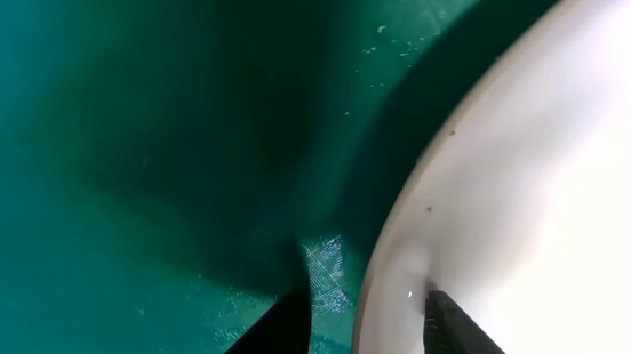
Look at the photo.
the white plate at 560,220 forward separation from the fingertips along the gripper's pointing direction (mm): 14
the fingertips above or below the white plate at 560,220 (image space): below
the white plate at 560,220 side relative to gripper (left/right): right
